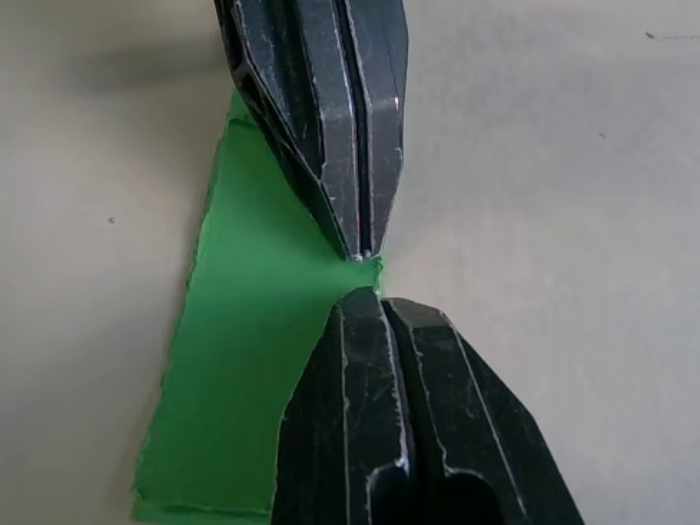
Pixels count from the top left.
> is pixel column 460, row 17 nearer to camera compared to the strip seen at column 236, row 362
no
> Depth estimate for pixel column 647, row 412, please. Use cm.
9.9
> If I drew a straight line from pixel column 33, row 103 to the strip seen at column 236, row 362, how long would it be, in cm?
8.0
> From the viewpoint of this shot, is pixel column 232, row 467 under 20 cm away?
yes
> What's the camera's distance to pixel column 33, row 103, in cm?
12.6
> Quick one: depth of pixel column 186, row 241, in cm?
11.4
